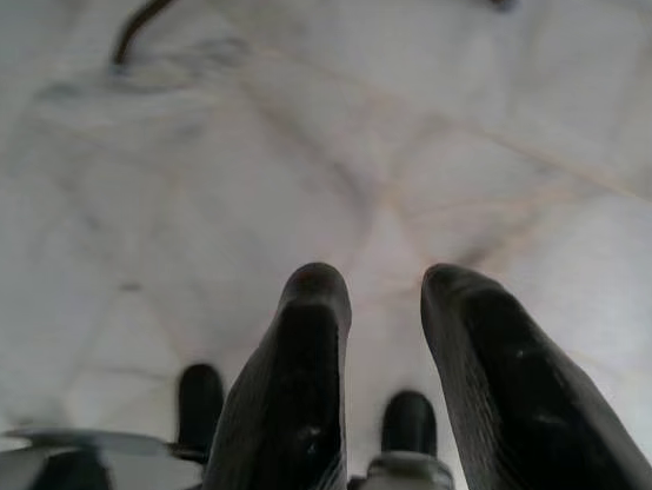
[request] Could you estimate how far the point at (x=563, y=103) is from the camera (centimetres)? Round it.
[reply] About 68 centimetres from the camera.
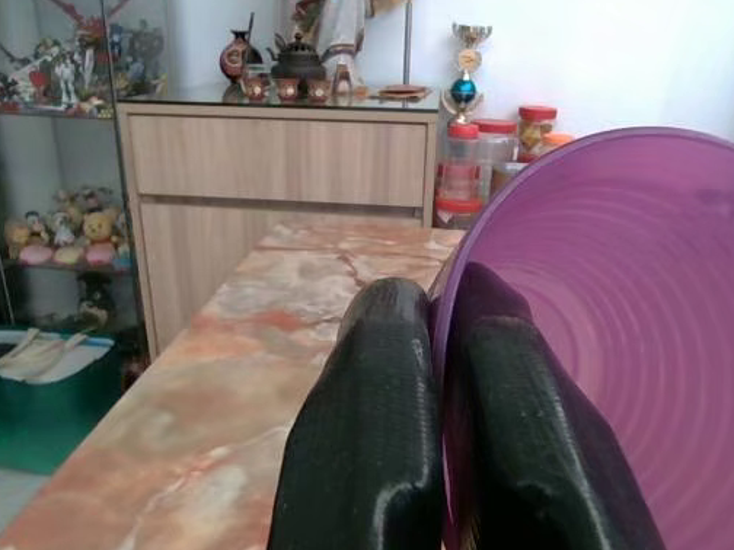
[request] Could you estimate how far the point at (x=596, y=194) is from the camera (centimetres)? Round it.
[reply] About 12 centimetres from the camera.
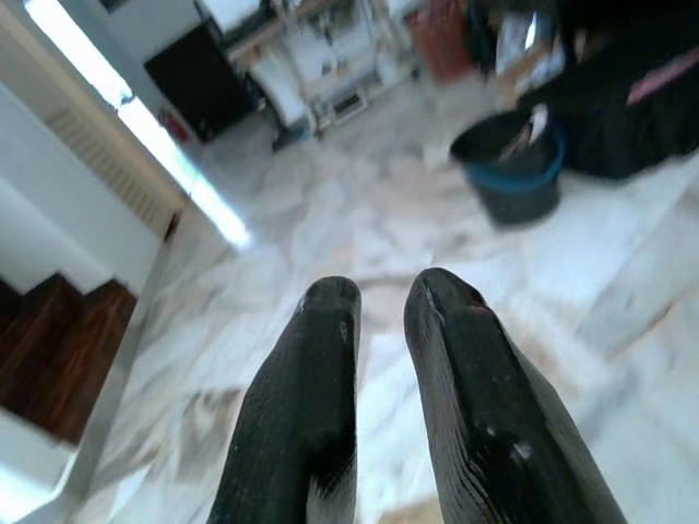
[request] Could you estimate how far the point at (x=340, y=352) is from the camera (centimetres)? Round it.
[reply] About 7 centimetres from the camera.
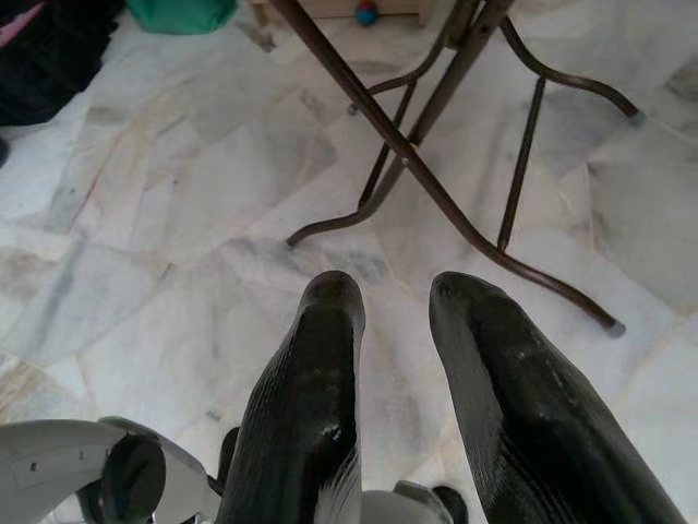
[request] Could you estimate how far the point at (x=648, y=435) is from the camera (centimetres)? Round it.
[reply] About 64 centimetres from the camera.
